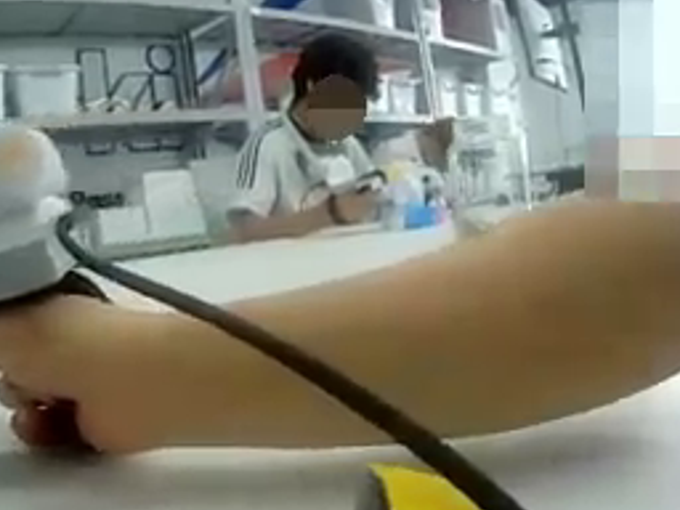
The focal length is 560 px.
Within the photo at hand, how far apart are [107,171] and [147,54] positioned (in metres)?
0.709

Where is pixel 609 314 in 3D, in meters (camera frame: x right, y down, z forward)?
(0.112, 0.024, 0.210)

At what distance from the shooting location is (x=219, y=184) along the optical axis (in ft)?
6.137

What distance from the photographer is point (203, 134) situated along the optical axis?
287.3 cm

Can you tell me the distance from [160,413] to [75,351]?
1.73 inches

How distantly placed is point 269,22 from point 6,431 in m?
2.948

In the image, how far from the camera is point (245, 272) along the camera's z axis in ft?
2.957

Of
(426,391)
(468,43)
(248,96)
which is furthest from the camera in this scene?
(468,43)

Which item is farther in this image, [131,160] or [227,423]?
[131,160]

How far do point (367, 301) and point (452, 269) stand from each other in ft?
0.123

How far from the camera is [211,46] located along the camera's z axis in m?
2.958

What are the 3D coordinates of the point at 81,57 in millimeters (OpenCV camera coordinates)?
(-1264, -1015, 2505)

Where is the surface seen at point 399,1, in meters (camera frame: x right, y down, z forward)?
(0.527, -1.752, 3.746)

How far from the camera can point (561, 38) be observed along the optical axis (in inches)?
86.97

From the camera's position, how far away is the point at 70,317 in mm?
217

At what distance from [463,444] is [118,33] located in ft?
9.341

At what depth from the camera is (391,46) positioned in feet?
11.851

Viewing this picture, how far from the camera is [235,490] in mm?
226

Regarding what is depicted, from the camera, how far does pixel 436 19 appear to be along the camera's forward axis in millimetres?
3849

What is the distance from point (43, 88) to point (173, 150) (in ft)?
3.145

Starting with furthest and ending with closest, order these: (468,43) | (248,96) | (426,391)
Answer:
(468,43) → (248,96) → (426,391)

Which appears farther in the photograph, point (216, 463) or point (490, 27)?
point (490, 27)
